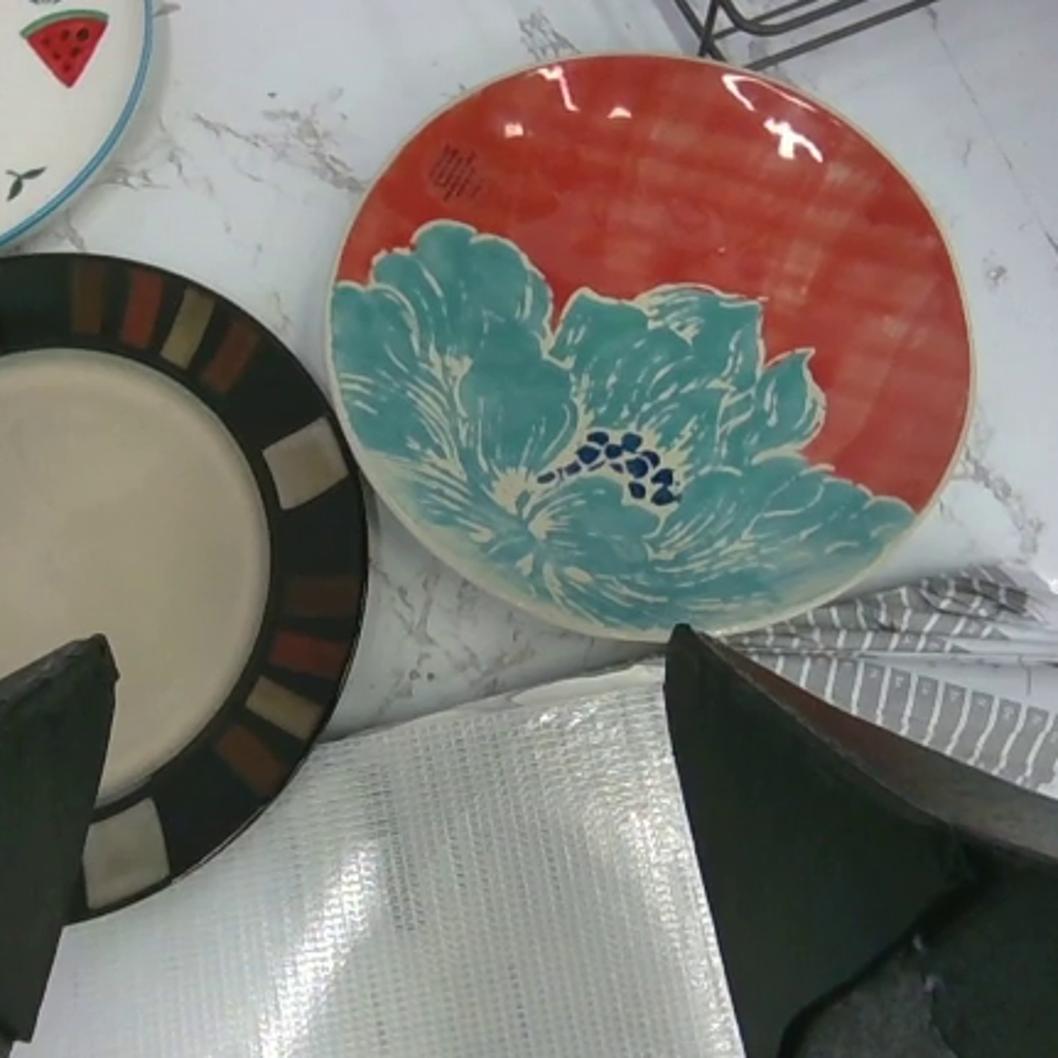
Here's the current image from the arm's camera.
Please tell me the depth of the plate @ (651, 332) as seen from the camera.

34.1 cm.

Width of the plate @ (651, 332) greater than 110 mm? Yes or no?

Yes.

